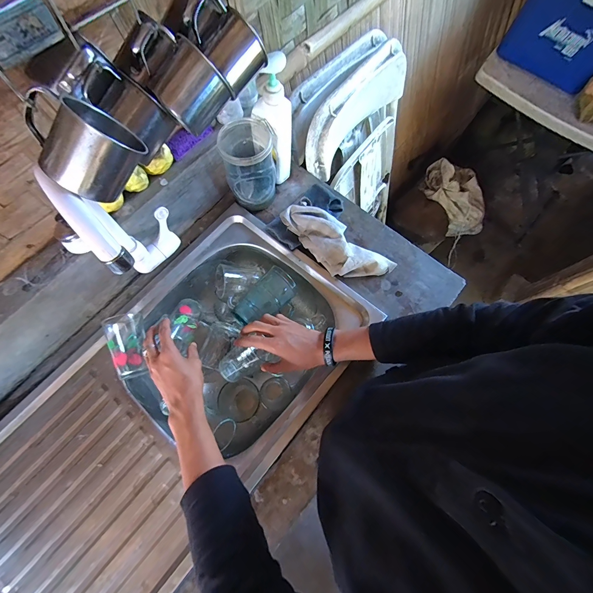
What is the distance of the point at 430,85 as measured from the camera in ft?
3.913

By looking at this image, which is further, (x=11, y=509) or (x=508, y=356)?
(x=11, y=509)

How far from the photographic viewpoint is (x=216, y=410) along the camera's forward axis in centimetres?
56.6

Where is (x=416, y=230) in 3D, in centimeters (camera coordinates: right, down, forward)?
(55.6, -30.3, 137.1)

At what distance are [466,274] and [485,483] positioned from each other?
5.498 feet

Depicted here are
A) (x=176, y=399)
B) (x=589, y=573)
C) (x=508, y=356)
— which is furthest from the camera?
(x=176, y=399)

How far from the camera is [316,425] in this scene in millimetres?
512

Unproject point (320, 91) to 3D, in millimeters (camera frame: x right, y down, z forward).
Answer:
(56, -471, 682)

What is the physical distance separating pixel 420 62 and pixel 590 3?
518mm

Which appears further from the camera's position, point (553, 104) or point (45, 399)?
point (553, 104)

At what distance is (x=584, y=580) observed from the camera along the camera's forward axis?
0.384 feet

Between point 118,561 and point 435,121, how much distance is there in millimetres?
1922

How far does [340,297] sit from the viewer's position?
579 millimetres

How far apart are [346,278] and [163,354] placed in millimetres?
358

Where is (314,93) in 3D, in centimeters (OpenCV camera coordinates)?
(4.1, -47.8, 69.9)

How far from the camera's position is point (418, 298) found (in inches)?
22.88

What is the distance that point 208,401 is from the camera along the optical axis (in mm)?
565

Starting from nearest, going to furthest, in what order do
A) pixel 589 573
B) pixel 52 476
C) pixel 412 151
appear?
pixel 589 573 → pixel 52 476 → pixel 412 151

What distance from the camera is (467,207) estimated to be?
1419mm

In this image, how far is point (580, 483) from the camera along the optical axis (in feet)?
0.479

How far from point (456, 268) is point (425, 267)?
1.188 meters

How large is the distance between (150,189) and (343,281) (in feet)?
1.292

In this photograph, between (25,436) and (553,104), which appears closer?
(25,436)
